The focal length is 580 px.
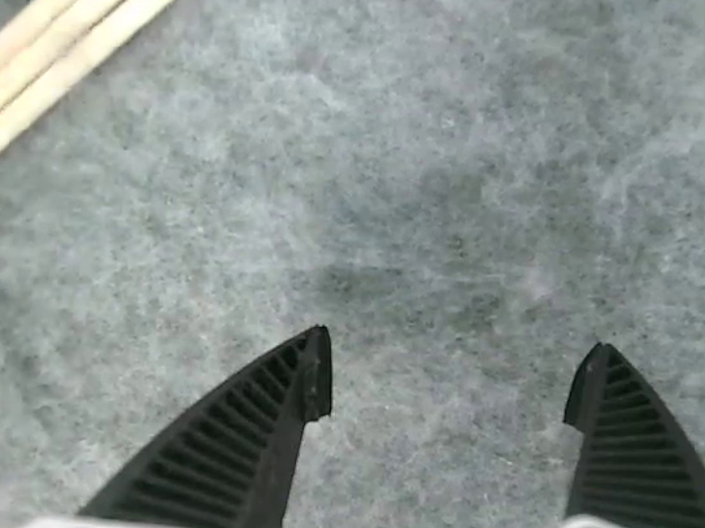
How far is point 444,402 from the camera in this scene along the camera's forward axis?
13.6 centimetres

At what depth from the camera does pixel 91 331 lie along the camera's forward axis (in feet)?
0.456

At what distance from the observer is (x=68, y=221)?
136mm

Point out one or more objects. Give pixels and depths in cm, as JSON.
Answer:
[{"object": "sticks", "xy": [64, 35], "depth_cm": 12.9}]

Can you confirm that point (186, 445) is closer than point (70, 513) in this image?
Yes

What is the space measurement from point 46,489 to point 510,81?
144mm

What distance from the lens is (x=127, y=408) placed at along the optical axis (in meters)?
0.141

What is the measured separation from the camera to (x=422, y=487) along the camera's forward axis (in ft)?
0.457

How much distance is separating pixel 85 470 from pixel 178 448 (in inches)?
2.63

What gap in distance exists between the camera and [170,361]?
0.139 meters

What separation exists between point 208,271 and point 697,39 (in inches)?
4.70

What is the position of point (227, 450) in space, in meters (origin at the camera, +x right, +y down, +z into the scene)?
(-0.019, 0.029, 0.093)

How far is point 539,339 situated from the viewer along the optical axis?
0.133 m

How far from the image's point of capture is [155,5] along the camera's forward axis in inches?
5.03

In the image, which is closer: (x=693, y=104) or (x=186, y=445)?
(x=186, y=445)

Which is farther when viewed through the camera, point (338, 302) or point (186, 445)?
point (338, 302)

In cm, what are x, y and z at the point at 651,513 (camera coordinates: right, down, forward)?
(4.1, 3.5, 8.1)

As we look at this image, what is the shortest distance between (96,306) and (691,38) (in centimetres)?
14.5
